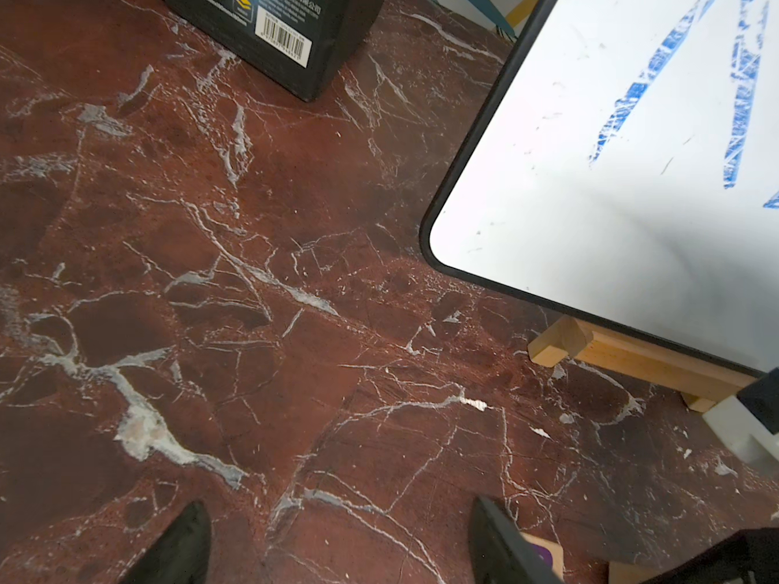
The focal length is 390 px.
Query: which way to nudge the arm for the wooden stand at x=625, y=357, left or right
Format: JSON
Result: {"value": "right"}
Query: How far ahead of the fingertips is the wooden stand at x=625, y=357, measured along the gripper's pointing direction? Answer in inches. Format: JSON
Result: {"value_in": 5.3}
